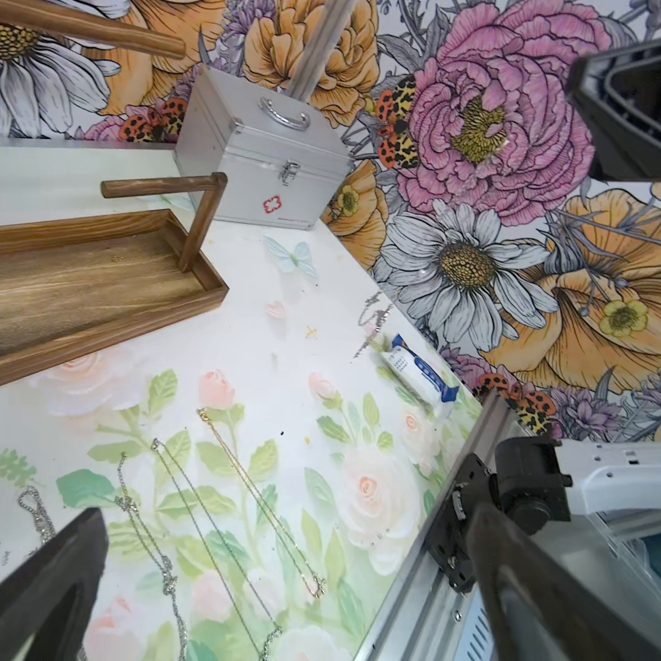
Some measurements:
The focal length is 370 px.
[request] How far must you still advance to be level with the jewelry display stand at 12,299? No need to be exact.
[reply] 11 inches
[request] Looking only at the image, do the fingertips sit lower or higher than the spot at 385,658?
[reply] higher
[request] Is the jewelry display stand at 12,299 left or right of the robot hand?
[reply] left
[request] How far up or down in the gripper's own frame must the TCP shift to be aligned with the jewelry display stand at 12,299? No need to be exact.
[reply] down 3 inches
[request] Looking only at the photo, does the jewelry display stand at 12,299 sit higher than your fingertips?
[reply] yes
